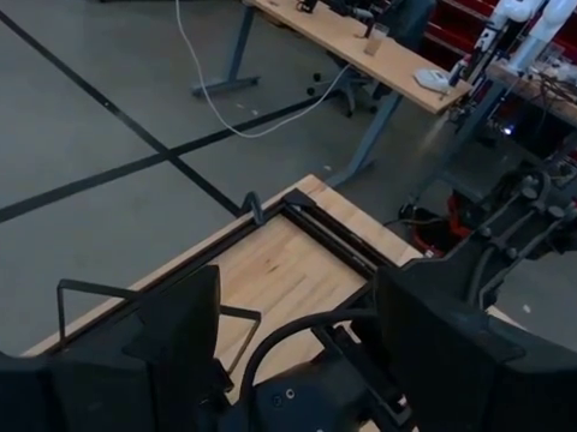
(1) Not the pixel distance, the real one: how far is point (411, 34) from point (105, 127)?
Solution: 2.45 meters
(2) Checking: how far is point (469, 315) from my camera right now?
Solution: 0.08 meters
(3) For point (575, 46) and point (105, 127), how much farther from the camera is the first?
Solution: 1.28 meters
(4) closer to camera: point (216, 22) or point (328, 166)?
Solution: point (328, 166)
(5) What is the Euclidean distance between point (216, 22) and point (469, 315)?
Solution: 4.50 meters
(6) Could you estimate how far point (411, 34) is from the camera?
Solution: 3.17 meters
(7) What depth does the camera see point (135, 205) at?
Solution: 1.85 meters
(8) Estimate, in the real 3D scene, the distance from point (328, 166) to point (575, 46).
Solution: 2.57 meters
